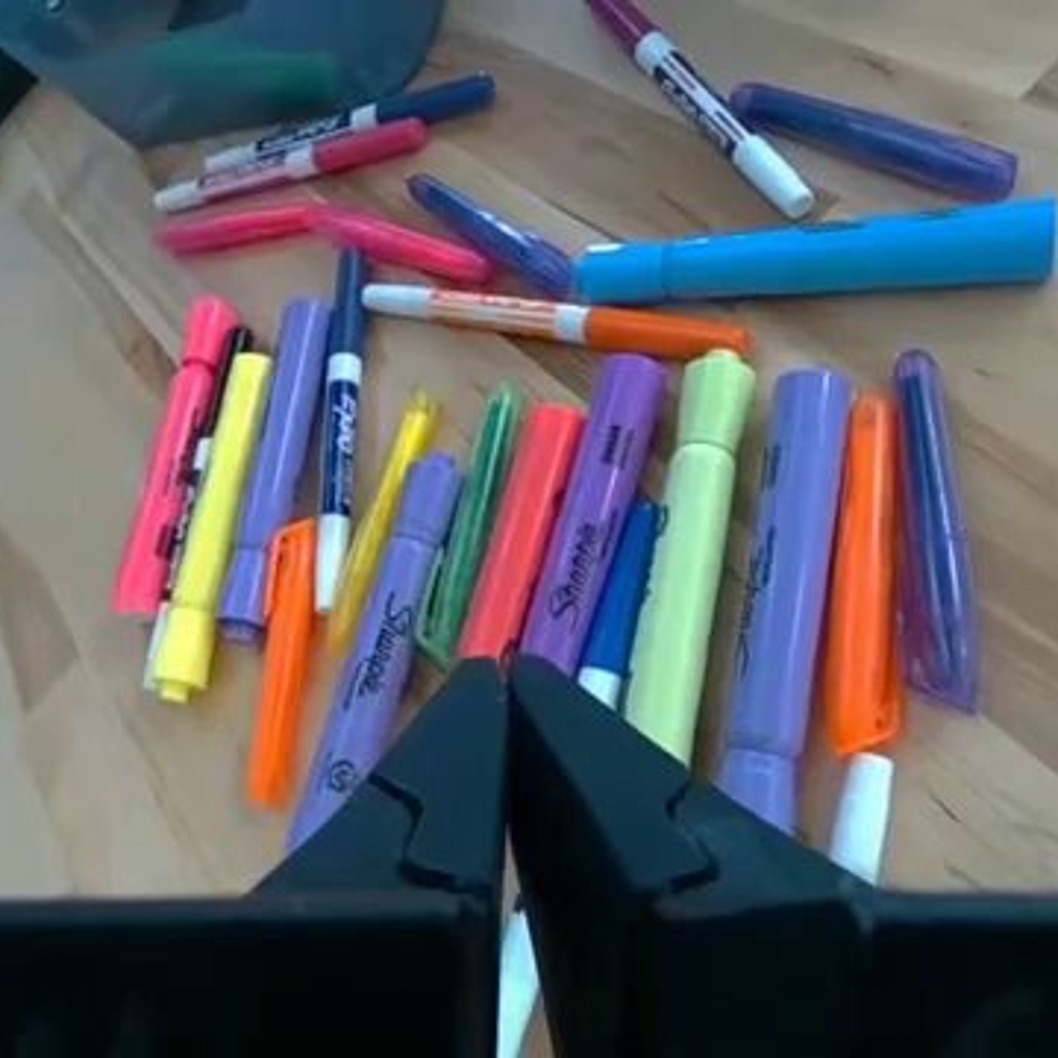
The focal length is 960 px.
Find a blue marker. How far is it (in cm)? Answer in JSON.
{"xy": [354, 265], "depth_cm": 33.7}
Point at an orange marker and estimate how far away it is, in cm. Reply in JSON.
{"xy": [295, 545], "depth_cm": 29.7}
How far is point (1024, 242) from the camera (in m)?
0.22
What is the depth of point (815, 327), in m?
0.25
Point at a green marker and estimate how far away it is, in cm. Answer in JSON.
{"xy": [456, 571], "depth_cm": 26.5}
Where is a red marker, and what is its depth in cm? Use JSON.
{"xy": [398, 136], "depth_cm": 35.3}
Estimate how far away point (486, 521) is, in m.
0.27
